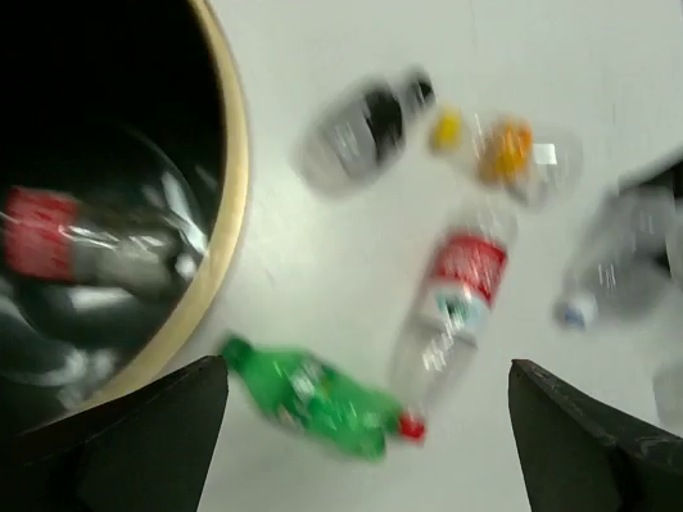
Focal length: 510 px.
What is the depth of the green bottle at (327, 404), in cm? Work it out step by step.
True size ≈ 15.2 cm
Endpoints: (222, 352), (387, 434)
Size in the image = √((387 − 222)² + (434 − 352)²) = 184 px
Depth = focal length × true size / size in the image = 510 × 15.2 / 184 = 42.1 cm
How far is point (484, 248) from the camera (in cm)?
44.7
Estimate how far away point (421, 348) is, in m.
0.453
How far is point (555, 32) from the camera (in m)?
0.558
